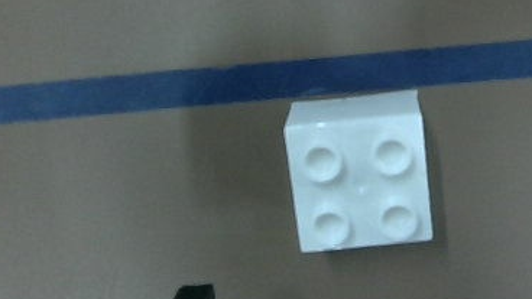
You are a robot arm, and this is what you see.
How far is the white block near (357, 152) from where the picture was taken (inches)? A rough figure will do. 6 inches
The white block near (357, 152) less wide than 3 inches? yep
